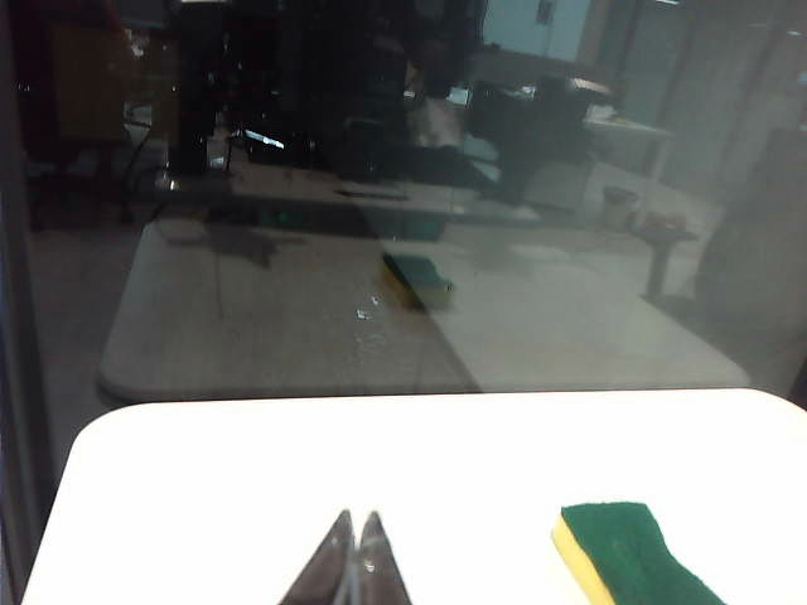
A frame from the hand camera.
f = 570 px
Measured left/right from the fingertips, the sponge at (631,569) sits 14.1 centimetres to the right.
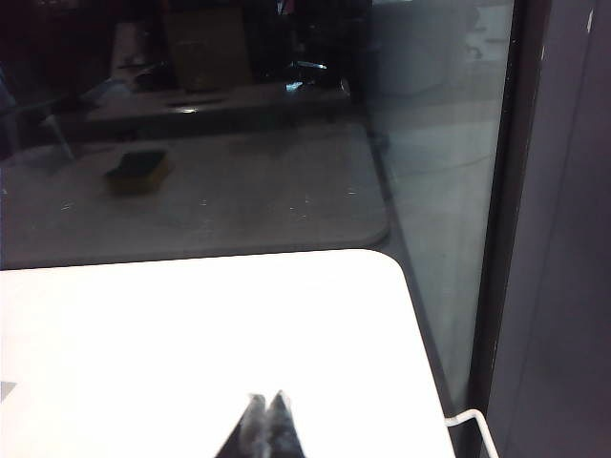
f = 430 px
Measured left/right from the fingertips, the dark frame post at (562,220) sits 24.2 centimetres to the right.
